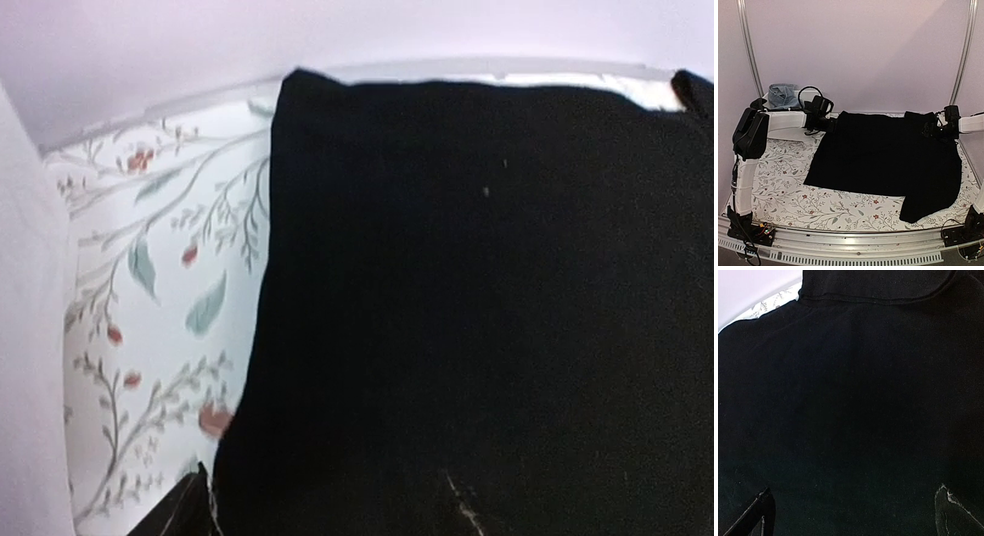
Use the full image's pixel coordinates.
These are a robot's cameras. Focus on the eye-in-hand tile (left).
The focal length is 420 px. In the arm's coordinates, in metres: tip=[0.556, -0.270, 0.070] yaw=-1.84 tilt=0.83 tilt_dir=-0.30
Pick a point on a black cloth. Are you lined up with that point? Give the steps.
Black cloth: at (471, 303)
Spot straight below the gripper: (316, 475)
Error right in the image ≈ 0.071 m
Error up in the image ≈ 0.074 m
Image right, in the arm's axes = (cos(yaw), sin(yaw)) = (cos(-1.84), sin(-1.84)) = (-0.266, -0.964)
Image up, in the arm's axes = (-sin(yaw), cos(yaw)) = (0.964, -0.266)
Move = error right * image right + error up * image up = 0.071 * (-0.266, -0.964) + 0.074 * (0.964, -0.266) = (0.052, -0.088) m
Target = tip + move = (0.556, -0.270) + (0.052, -0.088) = (0.608, -0.358) m
Distance to move = sqrt(0.052^2 + (-0.088)^2) = 0.102 m
Lined up (within 0.02 m)? 0.102 >= 0.02, so no
